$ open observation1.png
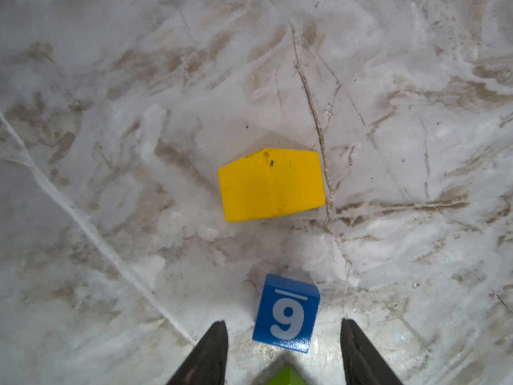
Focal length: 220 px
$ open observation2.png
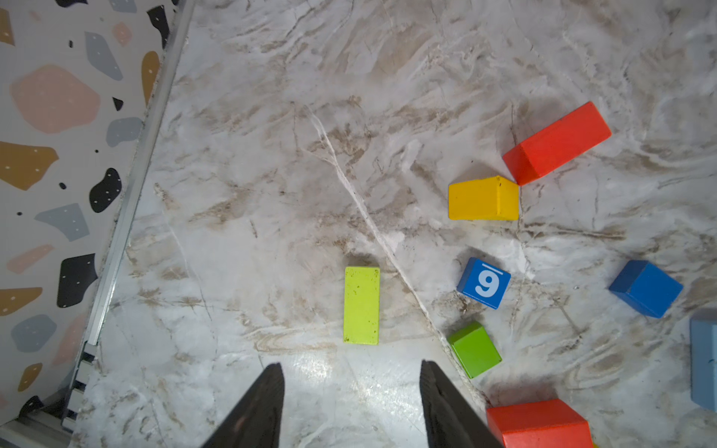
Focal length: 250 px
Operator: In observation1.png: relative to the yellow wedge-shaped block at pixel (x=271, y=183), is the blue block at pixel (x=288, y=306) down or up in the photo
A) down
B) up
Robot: A)
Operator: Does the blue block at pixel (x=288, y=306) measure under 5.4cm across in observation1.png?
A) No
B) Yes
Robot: B)
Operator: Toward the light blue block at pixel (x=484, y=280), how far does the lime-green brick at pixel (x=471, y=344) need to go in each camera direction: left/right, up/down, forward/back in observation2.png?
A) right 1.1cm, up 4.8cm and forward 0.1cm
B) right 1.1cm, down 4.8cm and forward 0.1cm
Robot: A)
